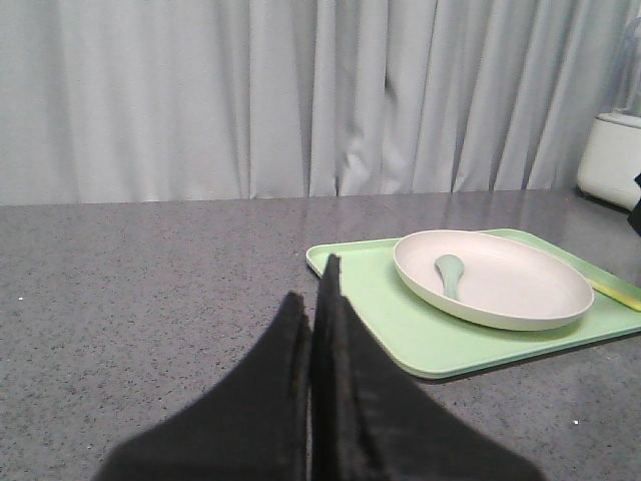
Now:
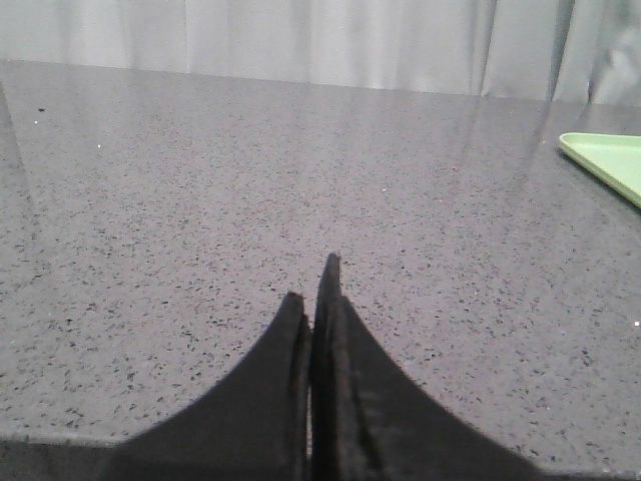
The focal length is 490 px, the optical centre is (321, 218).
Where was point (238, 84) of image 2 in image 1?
out of view
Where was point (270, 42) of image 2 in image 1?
[29, 166]
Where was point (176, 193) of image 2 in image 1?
out of view
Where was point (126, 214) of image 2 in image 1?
out of view
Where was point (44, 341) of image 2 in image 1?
out of view
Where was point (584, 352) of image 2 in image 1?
out of view
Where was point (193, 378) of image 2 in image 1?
out of view
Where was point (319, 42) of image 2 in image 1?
[85, 162]
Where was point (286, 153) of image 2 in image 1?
[50, 317]
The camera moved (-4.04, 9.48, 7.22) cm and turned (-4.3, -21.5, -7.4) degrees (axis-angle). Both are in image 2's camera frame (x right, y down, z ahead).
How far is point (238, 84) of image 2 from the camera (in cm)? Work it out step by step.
Same point in image 1: out of view, so can't triangulate
Depth ≈ 72.0 cm
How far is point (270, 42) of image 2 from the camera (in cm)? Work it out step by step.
Same point in image 1: (29, 166)
Lens distortion: small
With the camera's turn undone = (29, 166) rotated by (4.3, 21.5, 7.4) degrees = (248, 115)
Disparity in y = 115 - 42 = 73 px
Pixels from centre = 115 - 218 = -103 px
Depth = (focal length × move down - pixels from centre × move ahead) / disparity = (490 × 9.48 - (-103) × 7.22) / 73 = (4645.2 - (-743.66)) / 73 = 5388.86 / 73 = 73.8 cm
